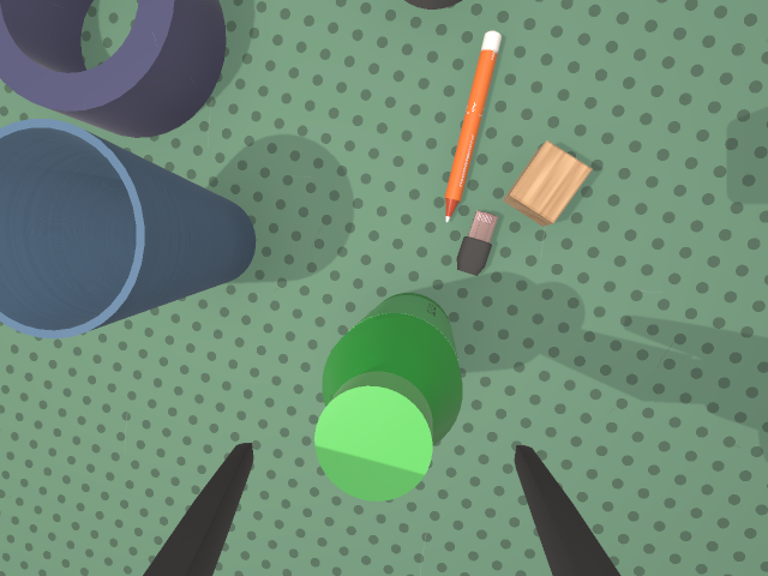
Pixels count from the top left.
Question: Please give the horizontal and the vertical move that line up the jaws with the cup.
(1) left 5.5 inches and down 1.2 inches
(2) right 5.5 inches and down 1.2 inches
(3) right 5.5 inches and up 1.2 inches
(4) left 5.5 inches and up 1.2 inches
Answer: 4

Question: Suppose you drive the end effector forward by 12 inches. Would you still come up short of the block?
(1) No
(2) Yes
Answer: 1

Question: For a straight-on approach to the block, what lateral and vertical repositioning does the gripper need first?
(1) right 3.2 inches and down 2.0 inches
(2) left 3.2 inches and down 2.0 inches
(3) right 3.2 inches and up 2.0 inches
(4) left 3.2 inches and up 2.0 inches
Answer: 3

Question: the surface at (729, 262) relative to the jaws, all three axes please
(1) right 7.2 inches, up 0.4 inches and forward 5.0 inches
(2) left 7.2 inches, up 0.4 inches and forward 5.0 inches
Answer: 1

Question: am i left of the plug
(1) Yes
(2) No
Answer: 1

